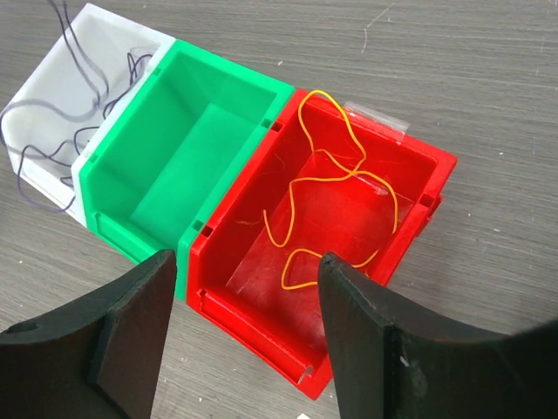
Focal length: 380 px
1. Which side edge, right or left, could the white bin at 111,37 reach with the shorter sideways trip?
left
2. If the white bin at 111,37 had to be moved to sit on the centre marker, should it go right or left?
right
